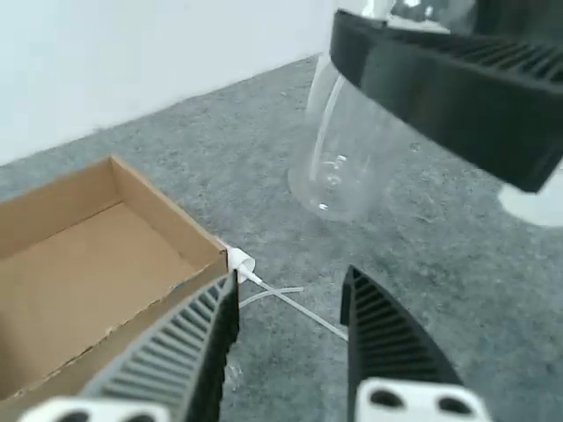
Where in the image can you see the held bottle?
[347,149]

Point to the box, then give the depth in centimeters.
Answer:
[80, 273], 36.2 centimeters

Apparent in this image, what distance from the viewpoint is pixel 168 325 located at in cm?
9.9

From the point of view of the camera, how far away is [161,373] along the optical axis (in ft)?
0.28

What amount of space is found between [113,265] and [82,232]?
5.8cm

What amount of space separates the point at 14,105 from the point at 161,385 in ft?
1.64

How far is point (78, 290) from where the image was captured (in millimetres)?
350

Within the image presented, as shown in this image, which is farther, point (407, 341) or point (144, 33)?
point (144, 33)

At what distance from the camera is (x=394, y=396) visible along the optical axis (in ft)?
0.24

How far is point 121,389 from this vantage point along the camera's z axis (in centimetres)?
7.9

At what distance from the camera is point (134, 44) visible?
1.698ft

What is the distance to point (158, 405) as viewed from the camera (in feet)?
0.24

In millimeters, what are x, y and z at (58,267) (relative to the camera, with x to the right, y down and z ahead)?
(-204, 50, 367)

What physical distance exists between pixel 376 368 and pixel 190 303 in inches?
2.04

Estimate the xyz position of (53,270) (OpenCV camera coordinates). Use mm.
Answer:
(-208, 52, 365)

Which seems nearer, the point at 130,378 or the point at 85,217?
the point at 130,378

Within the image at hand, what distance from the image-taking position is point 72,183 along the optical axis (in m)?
0.38

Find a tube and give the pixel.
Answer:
[242, 265]

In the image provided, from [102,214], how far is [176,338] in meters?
0.36

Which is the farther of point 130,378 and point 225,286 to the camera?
point 225,286
